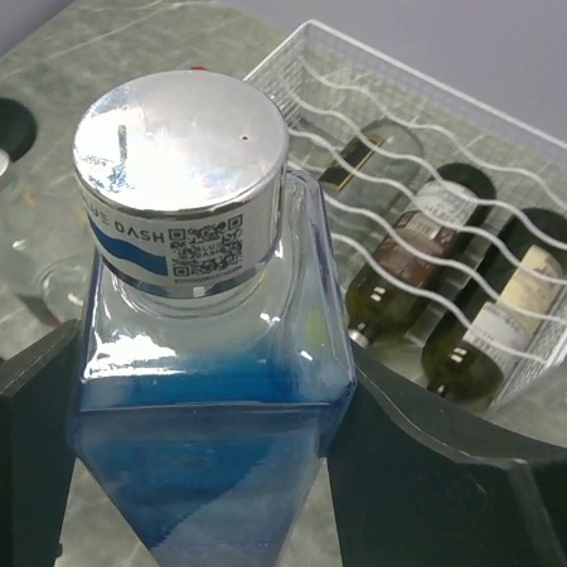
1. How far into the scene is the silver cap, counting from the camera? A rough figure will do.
It's 3 in away.
